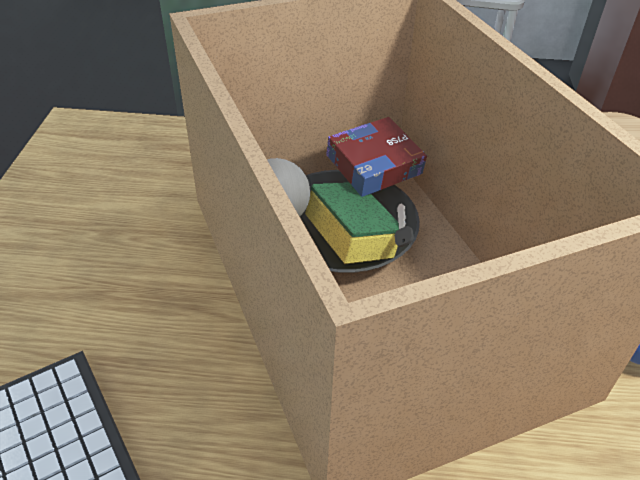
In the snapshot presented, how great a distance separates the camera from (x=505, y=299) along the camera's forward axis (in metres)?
0.364

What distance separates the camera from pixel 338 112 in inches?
27.55

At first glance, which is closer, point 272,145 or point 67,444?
point 67,444

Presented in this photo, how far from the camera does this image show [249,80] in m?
0.631

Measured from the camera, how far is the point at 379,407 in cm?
39.2

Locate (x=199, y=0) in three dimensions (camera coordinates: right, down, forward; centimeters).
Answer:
(-36.0, -71.5, 189.4)

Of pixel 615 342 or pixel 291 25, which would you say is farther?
pixel 291 25

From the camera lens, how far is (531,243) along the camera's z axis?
1.857 feet

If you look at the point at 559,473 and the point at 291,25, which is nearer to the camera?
the point at 559,473

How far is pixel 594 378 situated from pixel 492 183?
19.8cm

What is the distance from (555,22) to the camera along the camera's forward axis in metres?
2.587

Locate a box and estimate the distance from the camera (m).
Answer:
[375,156], 0.644 m

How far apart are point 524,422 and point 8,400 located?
417mm

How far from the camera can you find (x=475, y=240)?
0.655 m

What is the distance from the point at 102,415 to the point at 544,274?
0.357 meters

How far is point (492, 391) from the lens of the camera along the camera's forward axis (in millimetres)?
442

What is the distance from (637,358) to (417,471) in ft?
0.726

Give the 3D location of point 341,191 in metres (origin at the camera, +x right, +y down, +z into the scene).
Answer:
(0.022, -0.049, 0.643)
